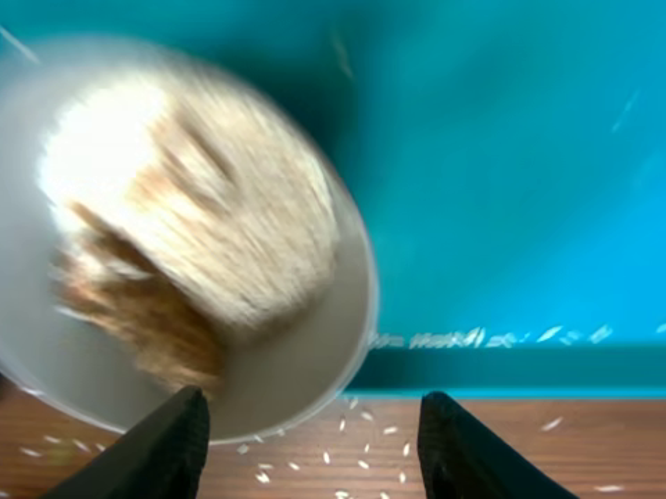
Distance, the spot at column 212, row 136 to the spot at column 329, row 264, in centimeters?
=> My estimate is 5.5 cm.
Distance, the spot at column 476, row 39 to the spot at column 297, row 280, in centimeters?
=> My estimate is 9.3 cm.
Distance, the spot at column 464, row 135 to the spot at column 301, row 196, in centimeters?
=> My estimate is 5.6 cm.
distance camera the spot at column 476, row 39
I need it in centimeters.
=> It's 13.4 cm away.
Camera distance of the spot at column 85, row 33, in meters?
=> It's about 0.136 m away.
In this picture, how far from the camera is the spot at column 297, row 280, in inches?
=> Somewhere near 6.1 in.
